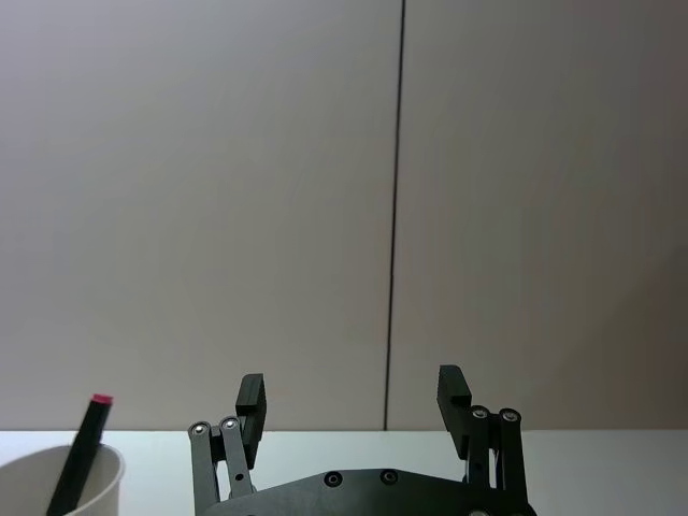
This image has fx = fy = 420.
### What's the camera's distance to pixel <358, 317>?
517 millimetres

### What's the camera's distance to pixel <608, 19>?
454 millimetres

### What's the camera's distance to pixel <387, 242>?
500 millimetres

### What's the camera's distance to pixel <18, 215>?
474 millimetres

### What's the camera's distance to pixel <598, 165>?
485 millimetres

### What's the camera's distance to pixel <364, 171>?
484 millimetres

